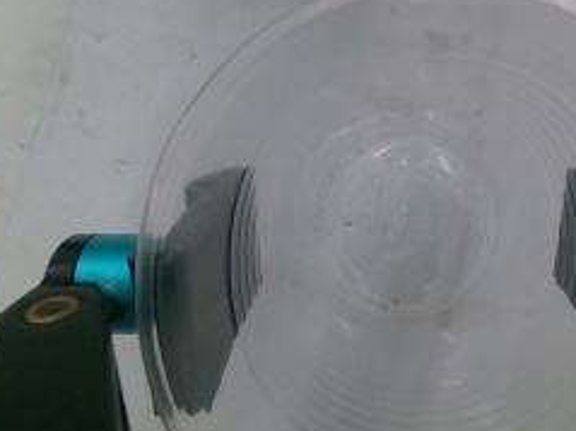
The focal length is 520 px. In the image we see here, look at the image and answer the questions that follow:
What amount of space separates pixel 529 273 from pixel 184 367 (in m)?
0.12

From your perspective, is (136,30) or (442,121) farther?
(136,30)

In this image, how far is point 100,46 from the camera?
0.20 metres

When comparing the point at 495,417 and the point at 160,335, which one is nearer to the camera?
the point at 160,335

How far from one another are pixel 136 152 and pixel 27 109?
4.4 centimetres

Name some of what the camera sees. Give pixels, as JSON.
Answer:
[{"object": "single clear plastic cup", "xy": [430, 90]}]

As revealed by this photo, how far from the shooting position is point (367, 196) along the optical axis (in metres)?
0.17

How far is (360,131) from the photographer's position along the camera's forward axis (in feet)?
0.58

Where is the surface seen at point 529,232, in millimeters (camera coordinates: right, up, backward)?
(81, -6, -167)

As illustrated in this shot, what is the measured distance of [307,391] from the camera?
0.572 feet

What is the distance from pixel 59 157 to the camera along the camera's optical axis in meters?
0.20

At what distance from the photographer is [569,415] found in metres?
0.16

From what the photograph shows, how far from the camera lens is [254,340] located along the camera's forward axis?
0.17 metres

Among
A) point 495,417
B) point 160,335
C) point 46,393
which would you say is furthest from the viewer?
point 495,417

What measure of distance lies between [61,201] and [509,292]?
162mm

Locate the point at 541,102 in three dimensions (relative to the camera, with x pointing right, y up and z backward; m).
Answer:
(0.088, 0.040, -0.171)

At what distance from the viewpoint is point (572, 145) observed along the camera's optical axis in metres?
0.17

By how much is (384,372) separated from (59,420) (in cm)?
13.1
